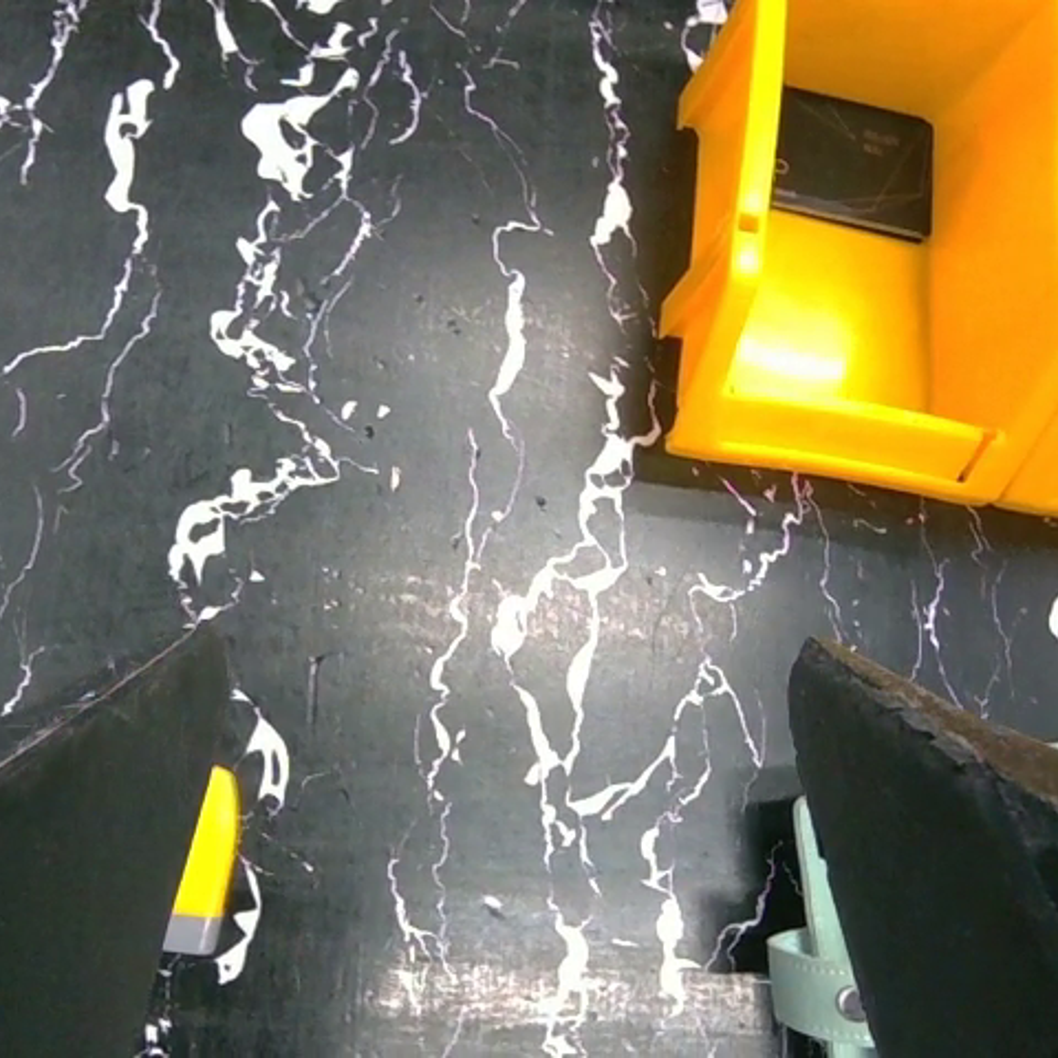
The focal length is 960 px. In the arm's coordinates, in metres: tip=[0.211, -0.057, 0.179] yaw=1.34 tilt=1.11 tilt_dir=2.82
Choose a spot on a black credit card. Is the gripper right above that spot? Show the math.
Black credit card: at (854, 148)
Going straight down, the gripper lands at: (412, 706)
Error right in the image ≈ 0.169 m
Error up in the image ≈ 0.220 m
Image right, in the arm's axes = (cos(yaw), sin(yaw)) = (cos(1.34), sin(1.34)) = (0.229, 0.973)
Image up, in the arm's axes = (-sin(yaw), cos(yaw)) = (-0.973, 0.229)
Move = error right × image right + error up × image up = 0.169 × (0.229, 0.973) + 0.220 × (-0.973, 0.229) = (-0.175, 0.215) m
New position = tip + move = (0.211, -0.057) + (-0.175, 0.215) = (0.036, 0.158) m
Length of the move = √((-0.175)² + 0.215²) = 0.277 m
Lined up (within 0.02 m)? 0.277 ≥ 0.02, so no
